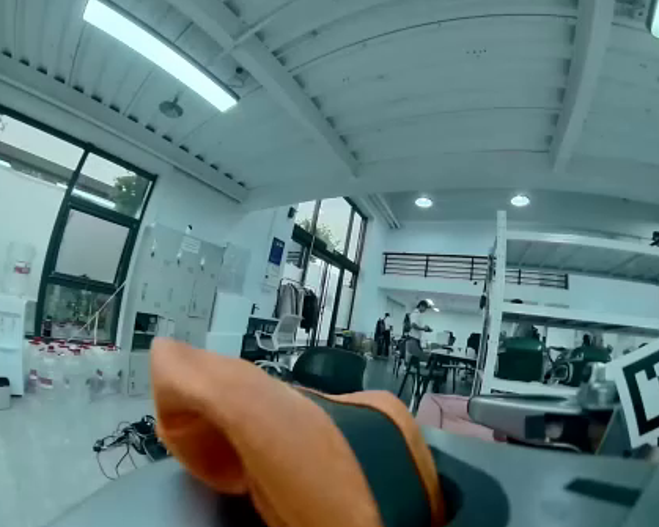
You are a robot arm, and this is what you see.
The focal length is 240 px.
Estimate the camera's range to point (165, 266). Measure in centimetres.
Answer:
about 233.1 centimetres
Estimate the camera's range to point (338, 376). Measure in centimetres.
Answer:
about 82.9 centimetres
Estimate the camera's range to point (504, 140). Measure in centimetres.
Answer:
about 164.7 centimetres
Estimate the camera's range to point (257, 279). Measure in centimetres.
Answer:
about 392.9 centimetres
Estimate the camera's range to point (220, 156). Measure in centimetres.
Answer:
about 284.2 centimetres
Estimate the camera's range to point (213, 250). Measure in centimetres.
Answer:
about 281.1 centimetres
